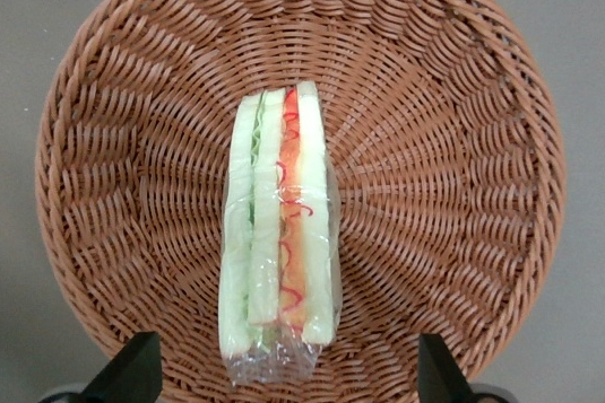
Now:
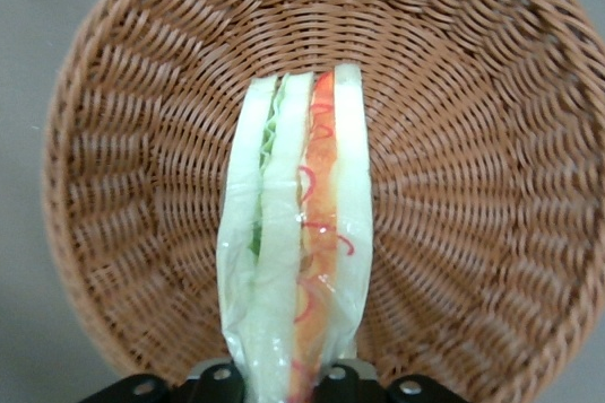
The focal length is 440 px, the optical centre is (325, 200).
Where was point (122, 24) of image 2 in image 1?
[122, 27]
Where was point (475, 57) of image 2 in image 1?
[442, 84]
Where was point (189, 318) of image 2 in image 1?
[165, 298]
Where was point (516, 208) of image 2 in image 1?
[465, 220]
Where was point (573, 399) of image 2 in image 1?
[500, 387]
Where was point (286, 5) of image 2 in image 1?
[275, 19]
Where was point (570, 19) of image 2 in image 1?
[522, 66]
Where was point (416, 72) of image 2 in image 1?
[388, 93]
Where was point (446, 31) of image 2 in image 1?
[418, 58]
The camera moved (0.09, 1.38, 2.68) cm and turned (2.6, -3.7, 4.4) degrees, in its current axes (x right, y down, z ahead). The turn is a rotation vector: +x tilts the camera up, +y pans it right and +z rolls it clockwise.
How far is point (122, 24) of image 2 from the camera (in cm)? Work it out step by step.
Match in image 1: (122, 27)
Lens distortion: small
Without the rotation = (122, 27) rotated by (-2.6, 3.7, -4.4) degrees = (147, 68)
Disparity in y = 68 - 24 = 44 px
Pixels from centre = 68 - 200 = -132 px
Depth = (focal length * move down - pixels from centre * move ahead) / disparity = (440 * 1.38 - (-132) * 2.68) / 44 = (607.2 - (-353.76)) / 44 = 960.96 / 44 = 21.8 cm
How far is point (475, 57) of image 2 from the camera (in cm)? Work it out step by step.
Match in image 1: (442, 84)
Lens distortion: small
Without the rotation = (442, 84) rotated by (-2.6, 3.7, -4.4) degrees = (463, 93)
Disparity in y = 93 - 57 = 36 px
Pixels from centre = 93 - 200 = -107 px
Depth = (focal length * move down - pixels from centre * move ahead) / disparity = (440 * 1.38 - (-107) * 2.68) / 36 = (607.2 - (-286.76)) / 36 = 893.96 / 36 = 24.8 cm
